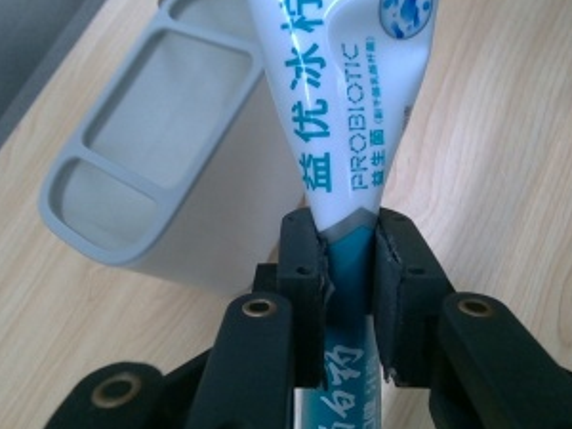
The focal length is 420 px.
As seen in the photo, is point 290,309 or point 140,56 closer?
point 290,309

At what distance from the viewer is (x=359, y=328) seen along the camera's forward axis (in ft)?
0.313

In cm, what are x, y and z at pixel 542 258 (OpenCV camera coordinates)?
(14.1, 2.4, 22.1)

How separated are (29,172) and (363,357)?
1.242ft

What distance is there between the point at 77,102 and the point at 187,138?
19.3 cm

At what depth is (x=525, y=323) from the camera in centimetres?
21.3

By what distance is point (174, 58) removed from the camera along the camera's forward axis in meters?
0.224

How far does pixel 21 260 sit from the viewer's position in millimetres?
342

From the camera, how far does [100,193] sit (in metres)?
0.214

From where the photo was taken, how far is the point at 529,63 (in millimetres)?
262

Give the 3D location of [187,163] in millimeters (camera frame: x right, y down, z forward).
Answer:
(-62, -33, 265)

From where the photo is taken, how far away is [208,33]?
200 mm

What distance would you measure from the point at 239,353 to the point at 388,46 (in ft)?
0.200

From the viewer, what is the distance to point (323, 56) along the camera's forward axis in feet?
0.254

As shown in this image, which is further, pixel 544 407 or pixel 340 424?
pixel 340 424

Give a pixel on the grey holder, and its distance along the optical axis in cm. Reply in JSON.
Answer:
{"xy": [147, 153], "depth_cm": 23.8}

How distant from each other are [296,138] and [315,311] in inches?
1.38

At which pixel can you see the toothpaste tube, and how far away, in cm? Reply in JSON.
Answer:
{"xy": [346, 105], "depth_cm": 8.1}

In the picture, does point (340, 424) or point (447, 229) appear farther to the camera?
point (447, 229)
